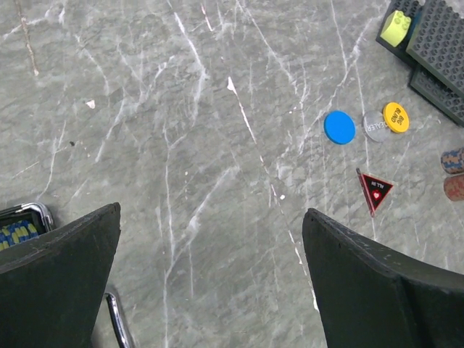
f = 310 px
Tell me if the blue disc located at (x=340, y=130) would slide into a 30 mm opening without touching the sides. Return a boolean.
false

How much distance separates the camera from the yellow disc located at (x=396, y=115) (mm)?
~483 mm

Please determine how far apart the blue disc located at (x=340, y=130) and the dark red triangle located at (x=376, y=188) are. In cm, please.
~9.8 cm

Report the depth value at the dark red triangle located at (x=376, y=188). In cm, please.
~44.9 cm

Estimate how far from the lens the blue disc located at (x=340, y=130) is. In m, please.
~0.451 m

